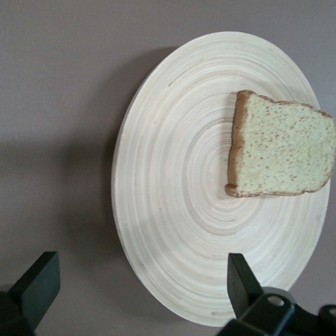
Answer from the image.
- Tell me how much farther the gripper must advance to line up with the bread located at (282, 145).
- 0.173 m or so.
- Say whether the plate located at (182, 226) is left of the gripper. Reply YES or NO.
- NO
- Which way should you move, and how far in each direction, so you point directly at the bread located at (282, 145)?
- I'd say 0.150 m right and 0.067 m up.
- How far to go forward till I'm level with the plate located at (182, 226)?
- Estimated 0.126 m.
